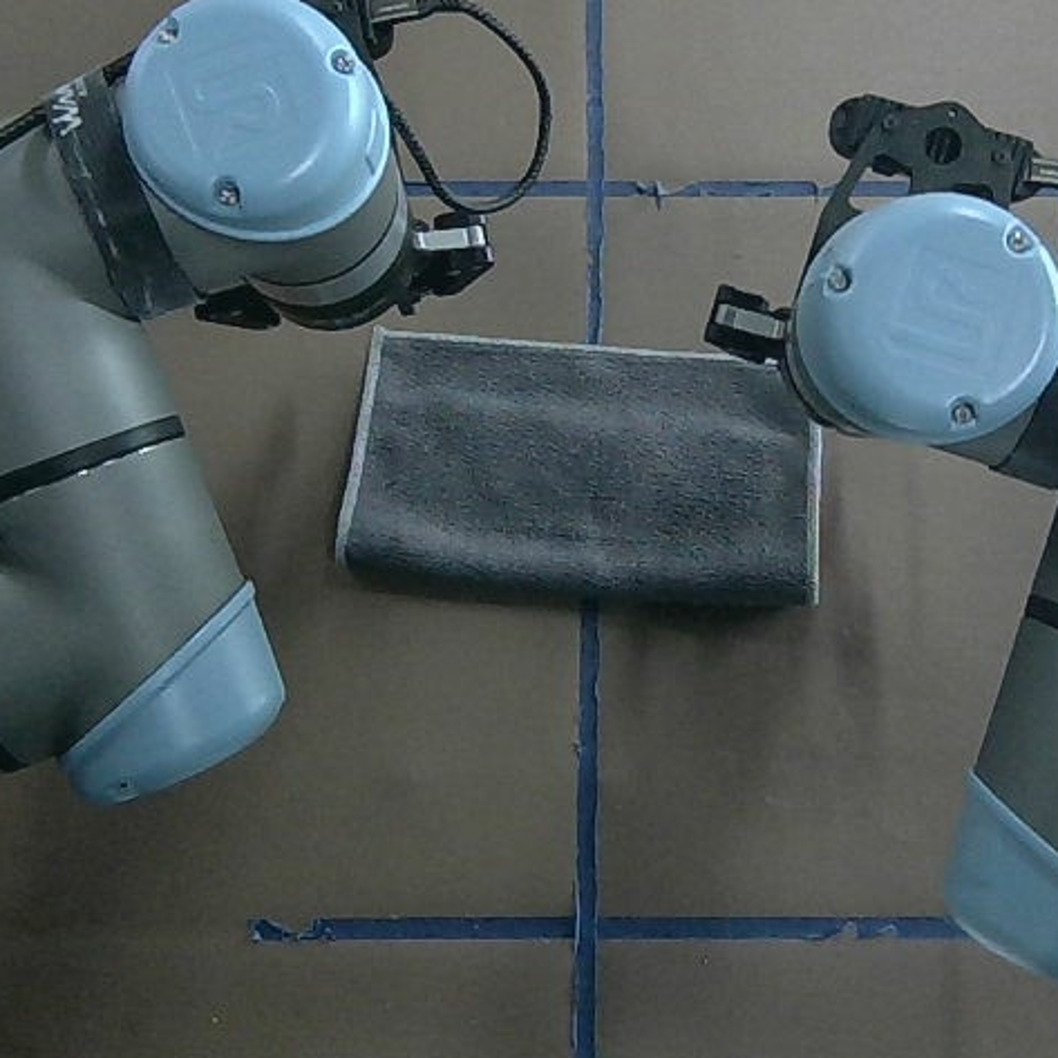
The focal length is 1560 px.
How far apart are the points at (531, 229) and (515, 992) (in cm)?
40.3
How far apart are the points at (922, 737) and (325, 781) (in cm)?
30.1
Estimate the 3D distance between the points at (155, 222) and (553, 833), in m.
0.402
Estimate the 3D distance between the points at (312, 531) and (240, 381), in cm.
9.7
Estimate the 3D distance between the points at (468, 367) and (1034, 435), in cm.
42.4
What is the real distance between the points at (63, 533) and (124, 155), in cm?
11.9
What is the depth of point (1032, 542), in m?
0.824
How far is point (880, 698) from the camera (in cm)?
79.4
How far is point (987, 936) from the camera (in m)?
0.487
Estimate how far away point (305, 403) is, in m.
0.853
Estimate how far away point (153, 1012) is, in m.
0.738
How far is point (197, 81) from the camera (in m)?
0.474
